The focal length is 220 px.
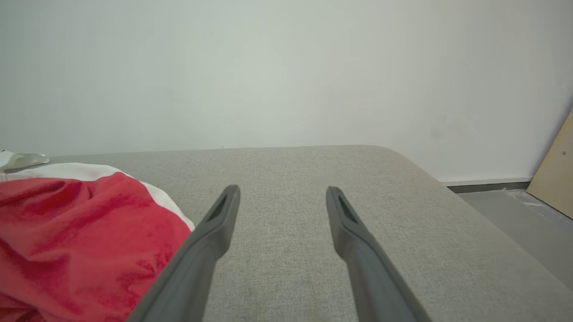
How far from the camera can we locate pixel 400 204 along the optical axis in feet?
0.972

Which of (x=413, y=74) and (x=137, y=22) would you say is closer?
(x=137, y=22)

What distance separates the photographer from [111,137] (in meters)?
0.678

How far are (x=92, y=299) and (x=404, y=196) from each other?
348 millimetres

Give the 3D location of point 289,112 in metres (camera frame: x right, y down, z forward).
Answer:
(0.012, -0.151, 0.687)

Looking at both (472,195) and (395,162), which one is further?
(472,195)

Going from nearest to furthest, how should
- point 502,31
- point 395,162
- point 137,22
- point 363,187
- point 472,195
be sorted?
point 363,187 → point 395,162 → point 137,22 → point 502,31 → point 472,195

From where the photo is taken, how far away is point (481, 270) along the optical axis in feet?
0.693

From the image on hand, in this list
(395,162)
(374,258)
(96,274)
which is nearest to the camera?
(374,258)

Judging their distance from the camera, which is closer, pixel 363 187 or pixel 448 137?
pixel 363 187

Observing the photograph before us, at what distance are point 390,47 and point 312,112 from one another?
28.5cm

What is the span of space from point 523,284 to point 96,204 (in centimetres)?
40.5

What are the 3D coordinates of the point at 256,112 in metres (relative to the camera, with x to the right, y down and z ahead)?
(-0.089, -0.148, 0.679)

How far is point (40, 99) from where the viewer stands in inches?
24.19

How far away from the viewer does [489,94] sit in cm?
71.4

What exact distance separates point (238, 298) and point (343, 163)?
0.937 ft

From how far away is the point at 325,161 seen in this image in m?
0.404

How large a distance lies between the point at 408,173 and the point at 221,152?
13.66 inches

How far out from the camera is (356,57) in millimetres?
627

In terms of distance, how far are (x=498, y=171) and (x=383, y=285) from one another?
1177 millimetres

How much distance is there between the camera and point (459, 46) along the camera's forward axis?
2.091 ft

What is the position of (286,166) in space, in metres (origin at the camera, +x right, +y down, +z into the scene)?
(0.001, 0.010, 0.375)

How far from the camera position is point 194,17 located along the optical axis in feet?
1.829
